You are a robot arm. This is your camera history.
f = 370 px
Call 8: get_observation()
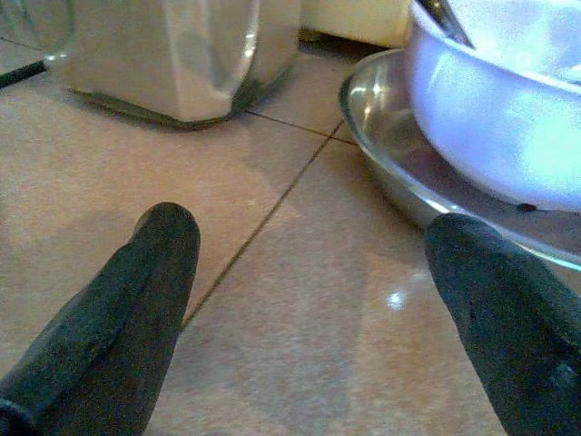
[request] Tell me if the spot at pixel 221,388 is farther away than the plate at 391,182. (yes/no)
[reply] no
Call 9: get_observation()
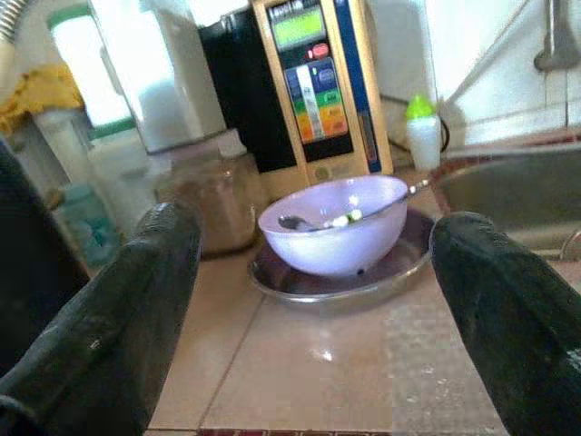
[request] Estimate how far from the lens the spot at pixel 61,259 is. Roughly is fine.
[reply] Maybe 0.28 meters.
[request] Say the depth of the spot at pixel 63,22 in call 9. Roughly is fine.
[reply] Roughly 0.53 meters.
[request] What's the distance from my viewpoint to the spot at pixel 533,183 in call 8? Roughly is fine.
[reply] Depth: 0.12 meters.
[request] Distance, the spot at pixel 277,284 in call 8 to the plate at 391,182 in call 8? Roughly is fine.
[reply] I'd say 0.06 meters.
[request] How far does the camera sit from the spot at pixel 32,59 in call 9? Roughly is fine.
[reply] About 0.65 meters.
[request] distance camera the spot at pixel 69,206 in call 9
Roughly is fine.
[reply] Somewhere near 0.54 meters.
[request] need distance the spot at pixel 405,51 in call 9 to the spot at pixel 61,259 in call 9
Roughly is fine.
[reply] Close to 0.58 meters.
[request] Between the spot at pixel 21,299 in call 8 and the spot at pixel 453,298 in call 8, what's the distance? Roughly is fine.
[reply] About 0.13 meters, straight-line.
